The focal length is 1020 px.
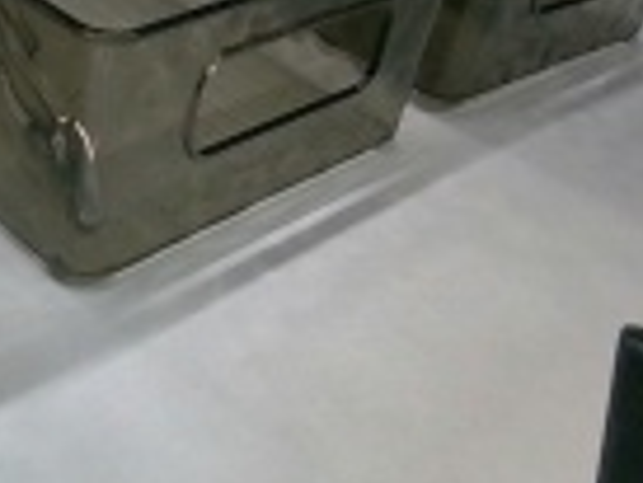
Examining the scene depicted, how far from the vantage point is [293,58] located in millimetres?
395

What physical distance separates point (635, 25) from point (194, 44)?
0.935 ft

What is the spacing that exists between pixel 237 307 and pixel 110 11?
0.176 m

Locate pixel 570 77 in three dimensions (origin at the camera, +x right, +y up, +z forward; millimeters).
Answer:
(98, 66, 445)

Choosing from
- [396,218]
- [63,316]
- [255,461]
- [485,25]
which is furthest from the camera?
[485,25]

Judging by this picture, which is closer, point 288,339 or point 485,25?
point 288,339

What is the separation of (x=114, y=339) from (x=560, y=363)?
0.124 m

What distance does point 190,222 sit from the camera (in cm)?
29.4

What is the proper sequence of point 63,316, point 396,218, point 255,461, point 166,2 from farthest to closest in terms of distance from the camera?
point 166,2
point 396,218
point 63,316
point 255,461

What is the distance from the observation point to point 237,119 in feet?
1.181

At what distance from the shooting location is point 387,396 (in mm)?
268

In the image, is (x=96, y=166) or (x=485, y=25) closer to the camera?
(x=96, y=166)

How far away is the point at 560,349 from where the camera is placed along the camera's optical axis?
30.1 cm

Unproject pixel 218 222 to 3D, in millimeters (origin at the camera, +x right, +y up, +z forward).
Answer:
(-32, 6, 306)

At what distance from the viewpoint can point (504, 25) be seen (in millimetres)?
390

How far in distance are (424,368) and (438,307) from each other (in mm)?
28

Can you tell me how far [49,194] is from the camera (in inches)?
10.31

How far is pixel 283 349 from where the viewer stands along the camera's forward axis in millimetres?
273

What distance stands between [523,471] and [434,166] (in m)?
0.135

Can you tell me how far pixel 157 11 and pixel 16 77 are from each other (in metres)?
0.171

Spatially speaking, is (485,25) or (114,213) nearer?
(114,213)

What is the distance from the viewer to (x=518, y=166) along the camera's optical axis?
1.246 ft

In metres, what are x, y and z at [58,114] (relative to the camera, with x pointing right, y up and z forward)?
(-0.064, 0.031, 0.245)
